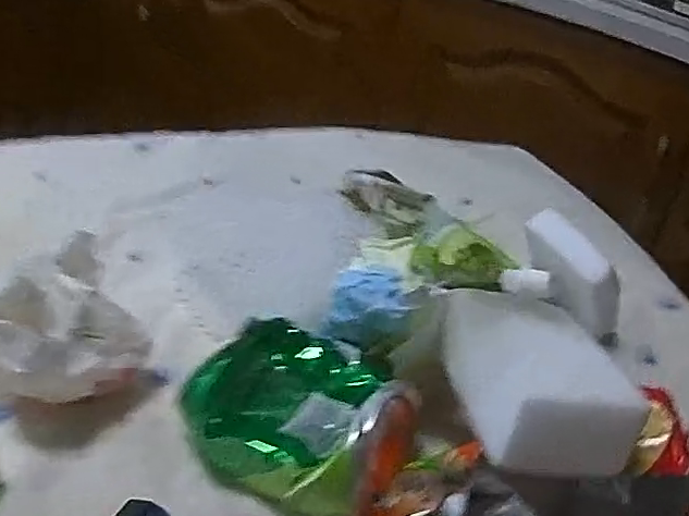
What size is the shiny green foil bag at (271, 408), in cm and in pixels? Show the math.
Actual size ≈ 8.1 cm
Opposite edges: (196, 370), (395, 470)
Size in the image = √((395 − 196)² + (470 − 370)²) = 223 px
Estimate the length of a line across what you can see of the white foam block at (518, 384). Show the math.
Actual size ≈ 6.7 cm
Opposite edges: (448, 375), (646, 401)
Size in the image = √((646 − 448)² + (401 − 375)²) = 200 px
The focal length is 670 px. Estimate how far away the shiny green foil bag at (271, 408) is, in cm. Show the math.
Distance from the camera = focal length × actual size ÷ size in the image = 670 × 8.1 ÷ 223 = 24.3 cm
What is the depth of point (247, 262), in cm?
36.1
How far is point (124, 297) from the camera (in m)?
0.316
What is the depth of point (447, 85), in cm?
92.3
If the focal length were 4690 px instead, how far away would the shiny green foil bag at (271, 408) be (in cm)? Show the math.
Distance from the camera = focal length × actual size ÷ size in the image = 4690 × 8.1 ÷ 223 = 170.4 cm
